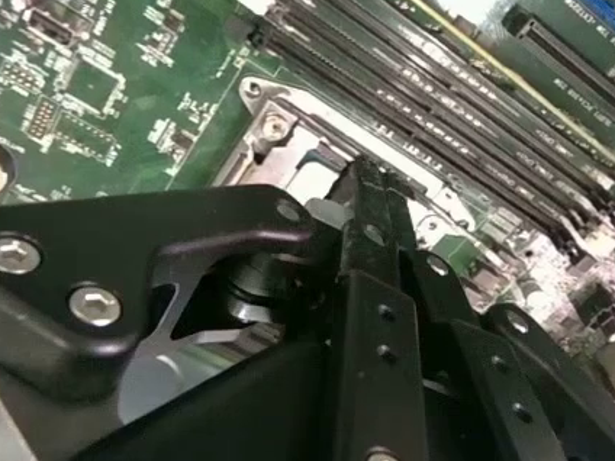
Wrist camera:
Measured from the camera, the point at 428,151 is 20.3 centimetres away.
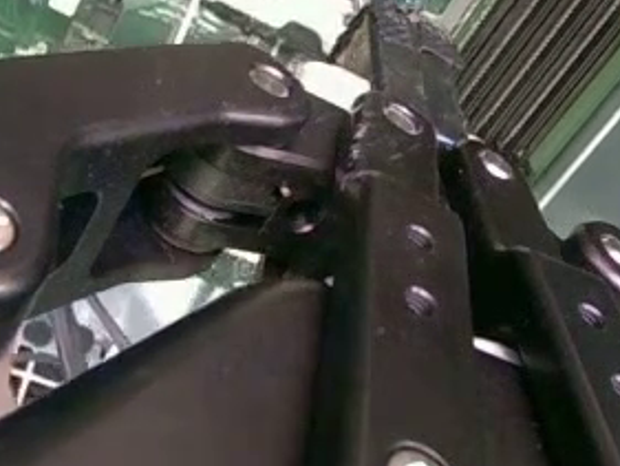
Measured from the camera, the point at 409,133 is 12.5 centimetres away.
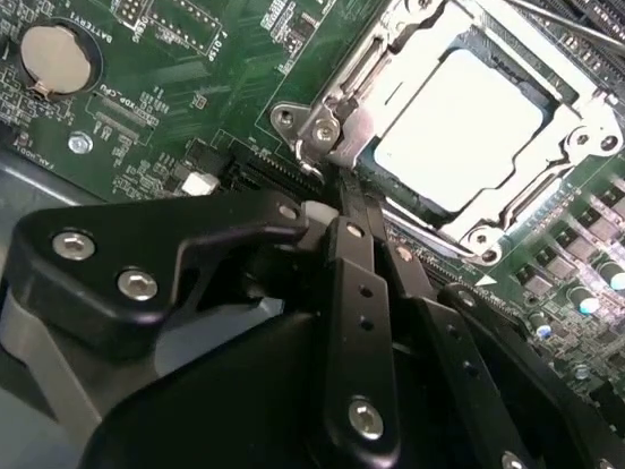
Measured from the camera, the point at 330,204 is 14.8 centimetres away.
